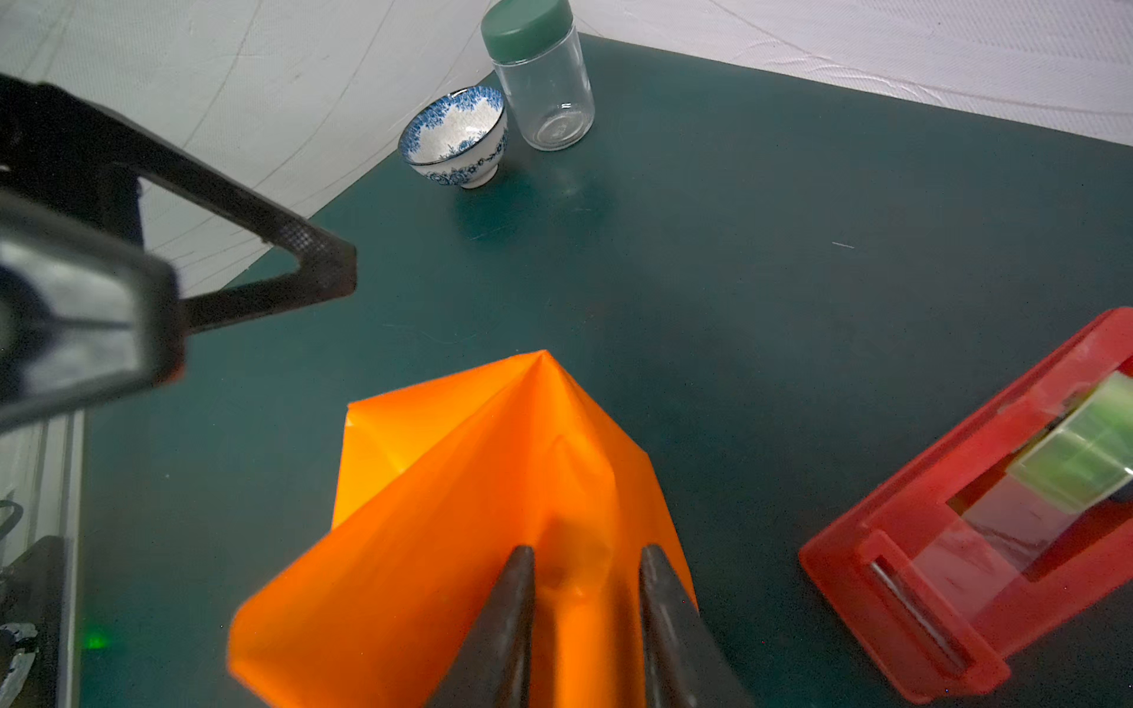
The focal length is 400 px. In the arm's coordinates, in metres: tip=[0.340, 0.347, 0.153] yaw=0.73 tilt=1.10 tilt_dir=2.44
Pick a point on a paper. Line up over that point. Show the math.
Paper: at (459, 490)
Where the gripper would land: (579, 568)
Gap right in the picture ≈ -0.023 m
Gap up in the picture ≈ 0.014 m
Picture right, in the arm's axes = (cos(yaw), sin(yaw)) = (cos(0.73), sin(0.73)) = (0.745, 0.667)
Picture up, in the arm's axes = (-sin(yaw), cos(yaw)) = (-0.667, 0.745)
Move = gap right × picture right + gap up × picture up = -0.023 × (0.745, 0.667) + 0.014 × (-0.667, 0.745) = (-0.026, -0.005) m
Target = tip + move = (0.340, 0.347) + (-0.026, -0.005) = (0.314, 0.342) m
Distance to move = √((-0.026)² + (-0.005)²) = 0.026 m
Already lined up (within 0.02 m)? 0.026 ≥ 0.02, so no
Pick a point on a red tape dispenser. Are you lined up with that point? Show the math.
Red tape dispenser: at (956, 583)
Where the gripper would land: (579, 568)
Gap right in the picture ≈ 0.108 m
Gap up in the picture ≈ 0.001 m
Picture right, in the arm's axes = (cos(yaw), sin(yaw)) = (cos(0.73), sin(0.73)) = (0.745, 0.667)
Picture up, in the arm's axes = (-sin(yaw), cos(yaw)) = (-0.667, 0.745)
Move = gap right × picture right + gap up × picture up = 0.108 × (0.745, 0.667) + 0.001 × (-0.667, 0.745) = (0.080, 0.073) m
Target = tip + move = (0.340, 0.347) + (0.080, 0.073) = (0.420, 0.420) m
Distance to move = √(0.080² + 0.073²) = 0.108 m
Lined up (within 0.02 m)? 0.108 ≥ 0.02, so no
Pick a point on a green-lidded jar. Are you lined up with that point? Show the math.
Green-lidded jar: at (543, 80)
Where the gripper would land: (579, 568)
Gap right in the picture ≈ -0.047 m
Gap up in the picture ≈ 0.382 m
Picture right, in the arm's axes = (cos(yaw), sin(yaw)) = (cos(0.73), sin(0.73)) = (0.745, 0.667)
Picture up, in the arm's axes = (-sin(yaw), cos(yaw)) = (-0.667, 0.745)
Move = gap right × picture right + gap up × picture up = -0.047 × (0.745, 0.667) + 0.382 × (-0.667, 0.745) = (-0.290, 0.253) m
Target = tip + move = (0.340, 0.347) + (-0.290, 0.253) = (0.050, 0.600) m
Distance to move = √((-0.290)² + 0.253²) = 0.385 m
Lined up (within 0.02 m)? 0.385 ≥ 0.02, so no
